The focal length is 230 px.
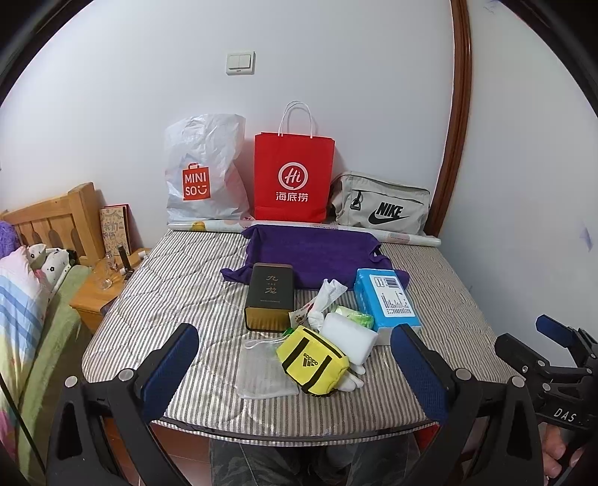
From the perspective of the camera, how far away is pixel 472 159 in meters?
0.600

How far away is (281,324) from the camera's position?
0.377 metres

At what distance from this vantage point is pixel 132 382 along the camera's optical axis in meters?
0.058

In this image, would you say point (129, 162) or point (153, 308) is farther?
point (129, 162)

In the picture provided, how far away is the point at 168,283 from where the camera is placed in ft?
1.514

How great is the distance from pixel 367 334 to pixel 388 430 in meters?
0.168

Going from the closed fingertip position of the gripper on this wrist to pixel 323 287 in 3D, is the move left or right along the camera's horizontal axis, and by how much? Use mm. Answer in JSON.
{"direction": "right", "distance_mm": 46}

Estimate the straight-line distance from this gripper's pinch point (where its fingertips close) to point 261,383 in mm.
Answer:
238

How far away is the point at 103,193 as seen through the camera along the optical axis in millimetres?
697

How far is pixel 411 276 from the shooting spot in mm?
561

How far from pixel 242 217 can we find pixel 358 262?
368mm

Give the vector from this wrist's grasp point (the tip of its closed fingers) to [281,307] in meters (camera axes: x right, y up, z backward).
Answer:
(-0.022, -0.041, -0.228)

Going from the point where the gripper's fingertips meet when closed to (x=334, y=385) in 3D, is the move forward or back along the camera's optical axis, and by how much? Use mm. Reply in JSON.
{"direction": "forward", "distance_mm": 143}

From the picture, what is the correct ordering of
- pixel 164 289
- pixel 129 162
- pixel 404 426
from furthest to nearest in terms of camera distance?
pixel 129 162 → pixel 164 289 → pixel 404 426

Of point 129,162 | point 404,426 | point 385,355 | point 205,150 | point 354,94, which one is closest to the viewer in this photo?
point 404,426

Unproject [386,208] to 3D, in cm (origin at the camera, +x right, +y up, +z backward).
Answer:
(28.8, 16.2, -67.5)

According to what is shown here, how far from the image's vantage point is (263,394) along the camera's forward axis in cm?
29.3

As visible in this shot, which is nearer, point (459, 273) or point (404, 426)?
point (404, 426)

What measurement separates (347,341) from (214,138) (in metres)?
0.580

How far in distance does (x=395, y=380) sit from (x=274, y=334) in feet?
0.746

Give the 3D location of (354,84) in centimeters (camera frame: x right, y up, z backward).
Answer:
(19.6, 57.9, -57.8)

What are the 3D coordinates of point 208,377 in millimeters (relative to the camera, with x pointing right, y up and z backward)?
(-134, -182, -303)

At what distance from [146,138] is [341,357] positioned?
2.921 feet

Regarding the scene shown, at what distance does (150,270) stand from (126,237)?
0.461 m

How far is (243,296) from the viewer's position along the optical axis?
0.457m

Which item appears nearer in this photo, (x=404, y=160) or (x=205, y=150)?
(x=205, y=150)

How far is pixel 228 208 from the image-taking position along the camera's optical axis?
640mm
